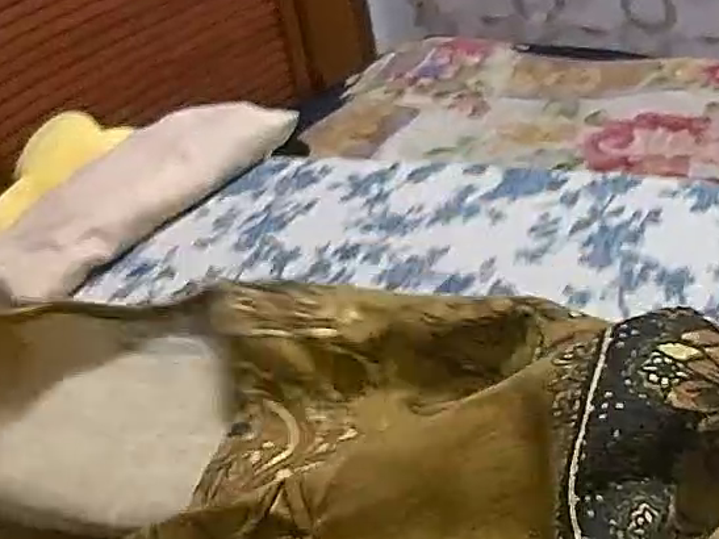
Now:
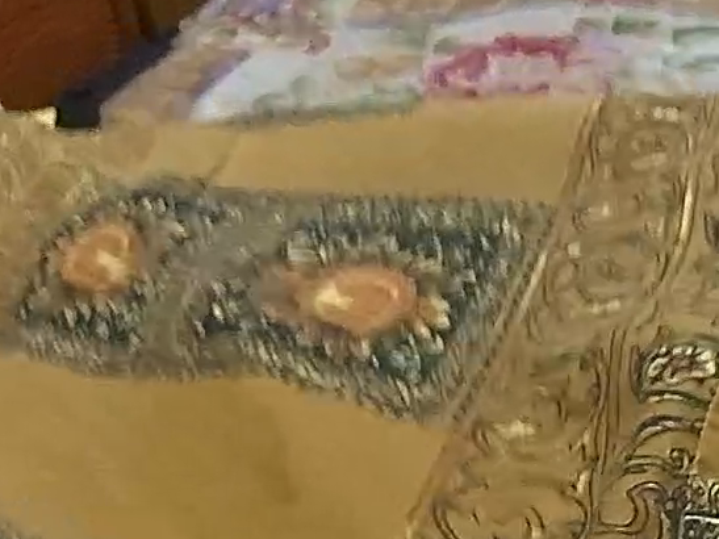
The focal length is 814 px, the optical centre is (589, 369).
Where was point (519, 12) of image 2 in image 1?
[657, 93]
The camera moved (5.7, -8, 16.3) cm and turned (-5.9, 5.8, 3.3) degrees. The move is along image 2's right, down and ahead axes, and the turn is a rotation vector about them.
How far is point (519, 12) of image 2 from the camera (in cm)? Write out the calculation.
Same point in image 1: (657, 93)
Lens distortion: too large to triangulate
Depth by eye ≈ 113.4 cm
